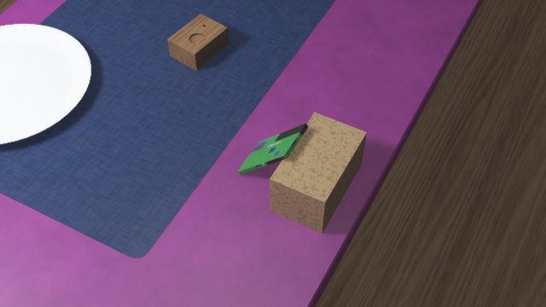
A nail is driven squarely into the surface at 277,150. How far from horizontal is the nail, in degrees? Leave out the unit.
43
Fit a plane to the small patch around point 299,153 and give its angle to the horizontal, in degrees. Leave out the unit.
0
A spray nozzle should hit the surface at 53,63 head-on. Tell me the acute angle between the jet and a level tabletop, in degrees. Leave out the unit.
90
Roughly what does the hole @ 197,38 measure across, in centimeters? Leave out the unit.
2.1
